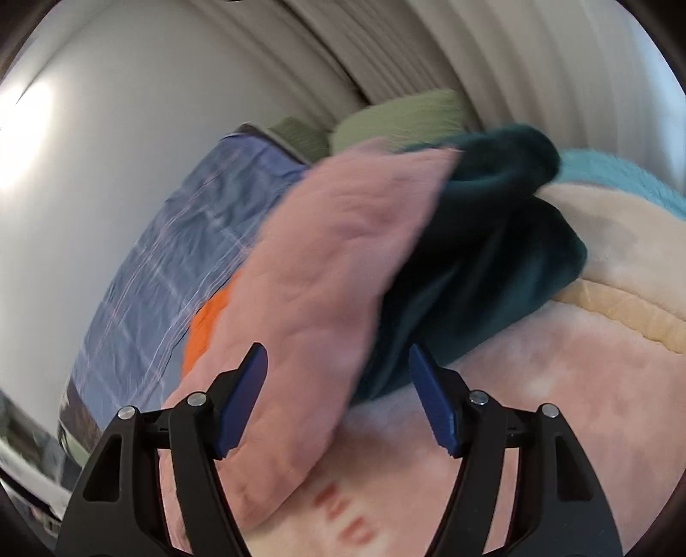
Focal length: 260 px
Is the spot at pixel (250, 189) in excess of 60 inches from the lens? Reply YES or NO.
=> NO.
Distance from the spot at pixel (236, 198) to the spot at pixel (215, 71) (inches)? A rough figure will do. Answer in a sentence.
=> I'd say 30 inches.
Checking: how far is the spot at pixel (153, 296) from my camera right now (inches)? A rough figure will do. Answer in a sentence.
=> That's 33 inches.
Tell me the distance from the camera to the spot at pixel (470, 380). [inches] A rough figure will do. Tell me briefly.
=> 6 inches or so.
